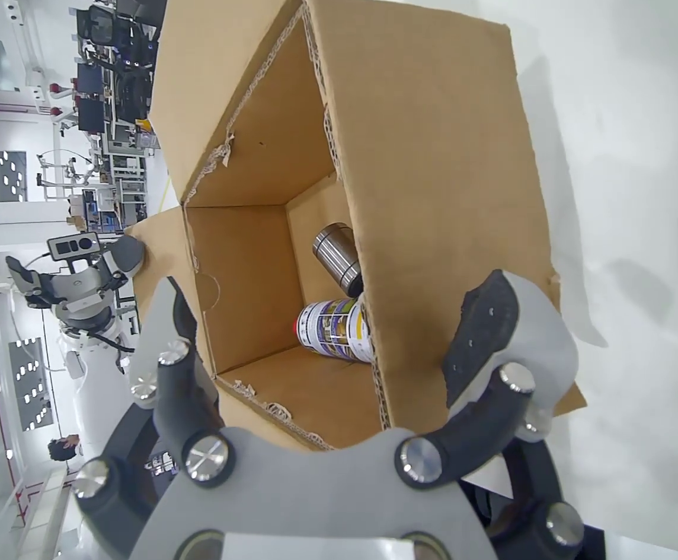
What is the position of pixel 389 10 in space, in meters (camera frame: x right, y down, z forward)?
(0.023, -0.122, 0.116)

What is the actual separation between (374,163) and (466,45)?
0.09 metres

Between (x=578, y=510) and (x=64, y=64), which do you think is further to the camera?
(x=64, y=64)

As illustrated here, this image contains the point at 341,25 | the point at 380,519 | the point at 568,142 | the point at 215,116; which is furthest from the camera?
the point at 215,116

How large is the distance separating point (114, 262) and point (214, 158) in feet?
0.80

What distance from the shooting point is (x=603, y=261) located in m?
0.17

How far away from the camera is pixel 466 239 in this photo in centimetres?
13.4

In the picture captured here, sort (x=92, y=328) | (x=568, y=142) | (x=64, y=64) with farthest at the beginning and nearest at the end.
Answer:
(x=64, y=64) > (x=92, y=328) > (x=568, y=142)

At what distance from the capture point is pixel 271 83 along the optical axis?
170mm

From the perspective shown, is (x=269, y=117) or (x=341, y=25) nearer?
(x=341, y=25)

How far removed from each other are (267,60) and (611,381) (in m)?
0.30

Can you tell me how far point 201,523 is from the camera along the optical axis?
0.05m

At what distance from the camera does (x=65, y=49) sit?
379.4cm

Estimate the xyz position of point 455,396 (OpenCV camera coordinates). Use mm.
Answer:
(34, 34, 84)

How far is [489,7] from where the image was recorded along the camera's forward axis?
187 mm

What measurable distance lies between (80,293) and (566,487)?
1.812 feet

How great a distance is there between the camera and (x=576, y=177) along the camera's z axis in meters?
0.17

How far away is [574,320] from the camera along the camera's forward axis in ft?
0.63

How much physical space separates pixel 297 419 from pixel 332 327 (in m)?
0.10

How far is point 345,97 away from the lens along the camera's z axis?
0.360 feet

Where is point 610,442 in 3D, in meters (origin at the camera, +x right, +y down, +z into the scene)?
(0.190, 0.114, 0.188)

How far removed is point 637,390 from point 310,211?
365mm

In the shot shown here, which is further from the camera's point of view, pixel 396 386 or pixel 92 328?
pixel 92 328
